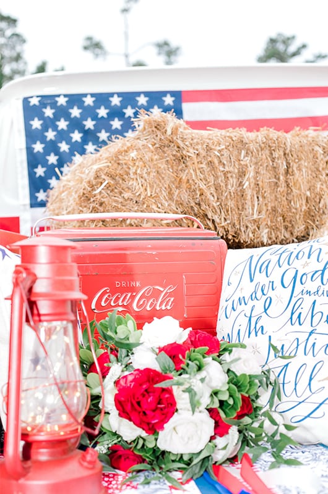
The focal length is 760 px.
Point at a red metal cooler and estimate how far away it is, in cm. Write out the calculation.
Location: (148, 268)
Edge pixels: (35, 233), (221, 287)
Apparent span = sqrt((221 - 35)**2 + (287 - 233)**2) = 194 px
Real span ~ 42.3 cm
Distance from the camera = focal length * real span / apparent span = 760 * 42.3 / 194 = 165.7 cm
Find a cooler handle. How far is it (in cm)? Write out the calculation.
Location: (117, 217)
Edge pixels: (36, 221), (198, 220)
Apparent span = sqrt((198 - 36)**2 + (221 - 220)**2) = 162 px
Real span ~ 38.0 cm
Distance from the camera = focal length * real span / apparent span = 760 * 38.0 / 162 = 178.3 cm
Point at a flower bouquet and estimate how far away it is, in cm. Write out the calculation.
Location: (176, 399)
Edge pixels: (82, 368), (293, 442)
Apparent span = sqrt((293 - 82)**2 + (442 - 368)**2) = 224 px
Real span ~ 39.1 cm
Distance from the camera = focal length * real span / apparent span = 760 * 39.1 / 224 = 132.7 cm
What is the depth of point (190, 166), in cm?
223.6
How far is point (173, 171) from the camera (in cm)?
224.1
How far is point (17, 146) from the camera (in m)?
2.521
